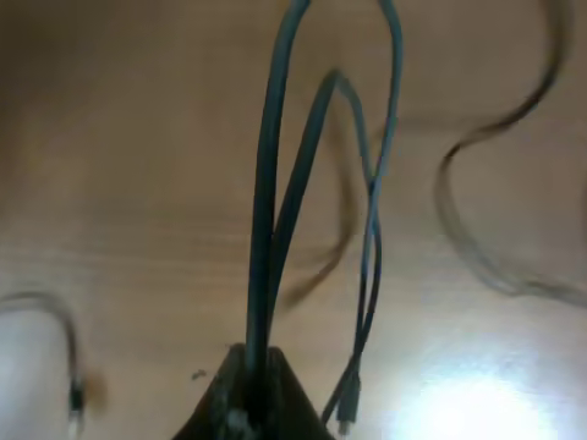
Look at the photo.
- Estimate depth: pixel (x=219, y=355). Answer in centimeters. Roughly is fine. Answer in JSON.
- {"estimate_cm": 27}
- From this vantage point, how far off is pixel (x=503, y=21)? Answer in centimeters. Roughly is fine. Answer in JSON.
- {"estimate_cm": 25}
- Is pixel (x=495, y=210) less than 20 cm from the camera? Answer in JSON.
- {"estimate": false}
- I need to know if pixel (x=169, y=341) is closer than 18 cm to the camera. Answer in JSON.
- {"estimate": false}
- Give the 3D distance separating pixel (x=422, y=389) and pixel (x=495, y=210). Answer in centimeters. Roughly is fine. Answer in JSON.
- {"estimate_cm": 13}
